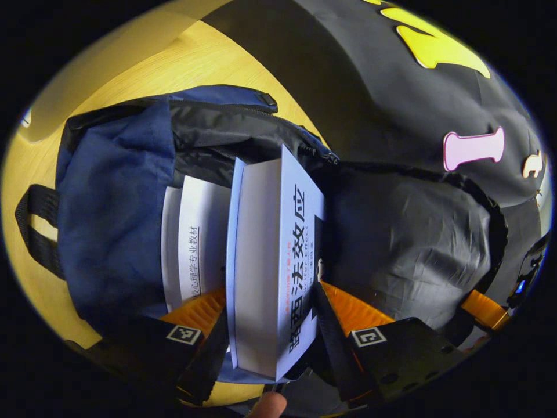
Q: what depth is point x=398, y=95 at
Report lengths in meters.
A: 0.266
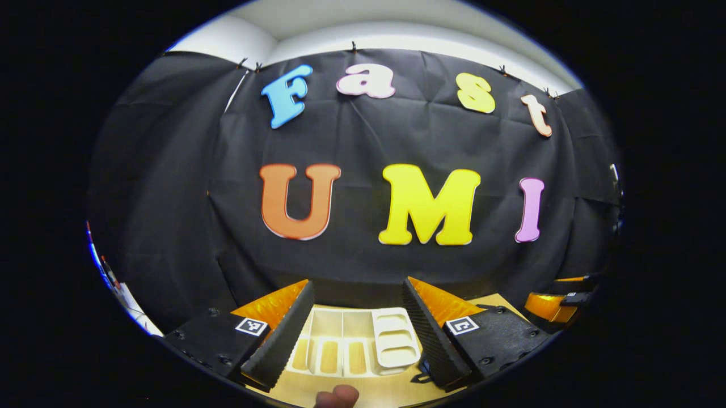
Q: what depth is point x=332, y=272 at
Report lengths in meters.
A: 0.577
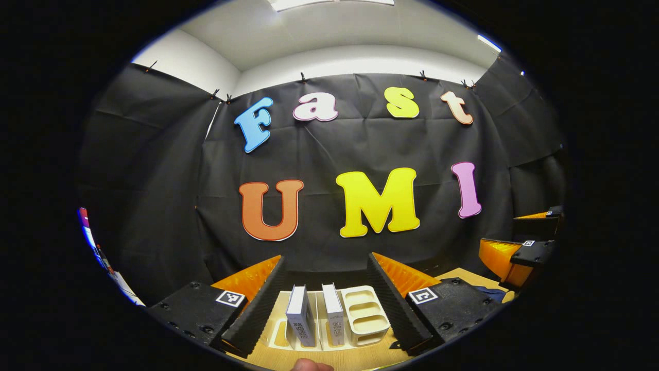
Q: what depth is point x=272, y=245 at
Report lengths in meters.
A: 0.596
